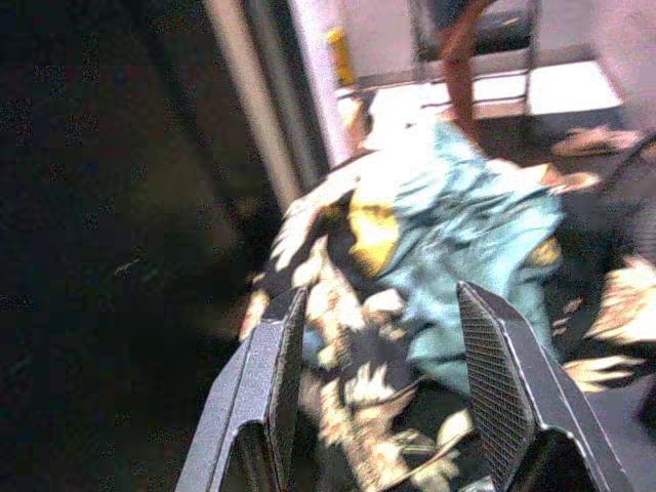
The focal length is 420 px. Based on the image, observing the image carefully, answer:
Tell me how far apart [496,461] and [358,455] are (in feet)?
0.844

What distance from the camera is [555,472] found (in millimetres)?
67

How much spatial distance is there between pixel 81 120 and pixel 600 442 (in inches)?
11.09

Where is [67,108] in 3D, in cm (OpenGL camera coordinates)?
(-15.0, 7.9, -23.8)

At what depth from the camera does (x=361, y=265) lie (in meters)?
0.346

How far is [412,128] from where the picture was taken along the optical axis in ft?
1.406

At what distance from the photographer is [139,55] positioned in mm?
298

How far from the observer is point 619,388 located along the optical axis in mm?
309

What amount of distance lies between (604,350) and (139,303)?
33.5cm

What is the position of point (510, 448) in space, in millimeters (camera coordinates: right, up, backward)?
(32, -36, -74)

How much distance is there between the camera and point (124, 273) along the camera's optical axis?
271 millimetres

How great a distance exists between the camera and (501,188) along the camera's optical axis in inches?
14.25

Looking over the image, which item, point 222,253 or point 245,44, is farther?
point 245,44

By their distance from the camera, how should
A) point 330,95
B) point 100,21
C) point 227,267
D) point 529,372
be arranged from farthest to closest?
point 330,95 > point 227,267 > point 100,21 > point 529,372

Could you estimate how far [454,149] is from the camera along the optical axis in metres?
0.415

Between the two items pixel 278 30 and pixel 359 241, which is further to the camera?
pixel 278 30

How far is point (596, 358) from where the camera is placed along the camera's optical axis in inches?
12.39

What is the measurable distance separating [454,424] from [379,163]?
0.752ft

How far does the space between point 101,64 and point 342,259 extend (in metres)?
0.215

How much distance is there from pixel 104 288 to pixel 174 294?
0.063 metres

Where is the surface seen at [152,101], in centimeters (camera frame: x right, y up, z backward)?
(-13.1, 10.5, -30.5)

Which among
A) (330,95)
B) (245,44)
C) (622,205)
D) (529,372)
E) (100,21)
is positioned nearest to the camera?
(529,372)

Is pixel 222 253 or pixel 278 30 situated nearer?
pixel 222 253
